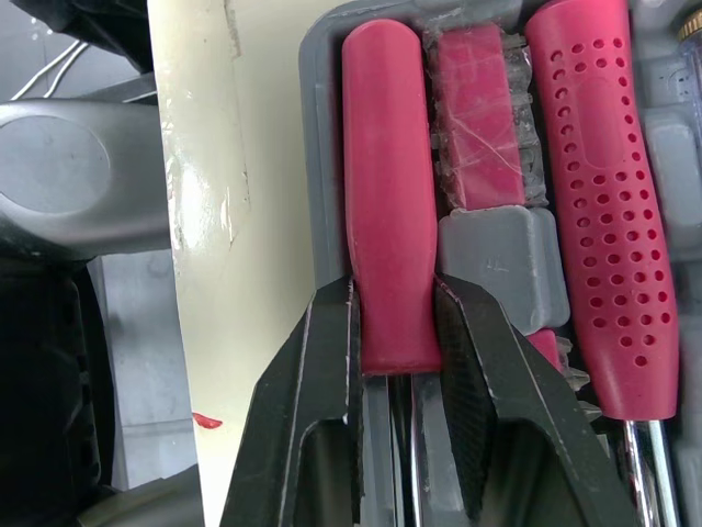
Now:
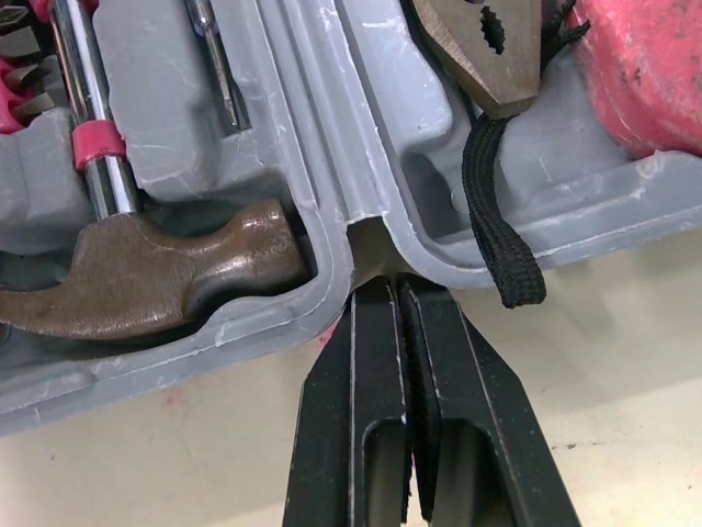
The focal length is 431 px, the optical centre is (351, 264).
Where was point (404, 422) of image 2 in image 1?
on the gripper
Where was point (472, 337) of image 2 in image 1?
on the gripper
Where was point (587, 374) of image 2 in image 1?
out of view
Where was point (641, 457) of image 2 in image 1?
out of view
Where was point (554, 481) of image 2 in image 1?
on the gripper
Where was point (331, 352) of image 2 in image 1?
on the gripper
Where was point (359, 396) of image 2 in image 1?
on the gripper
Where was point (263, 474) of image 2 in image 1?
out of view
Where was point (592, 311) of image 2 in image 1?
out of view
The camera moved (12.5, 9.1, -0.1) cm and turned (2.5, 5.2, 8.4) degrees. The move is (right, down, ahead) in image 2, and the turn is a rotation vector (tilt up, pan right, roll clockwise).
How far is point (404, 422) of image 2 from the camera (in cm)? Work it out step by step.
Match in image 1: it moves with the camera, so can't triangulate
Depth ≈ 5.8 cm
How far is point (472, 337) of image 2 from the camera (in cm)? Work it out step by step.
Match in image 1: it moves with the camera, so can't triangulate
Depth ≈ 7.5 cm
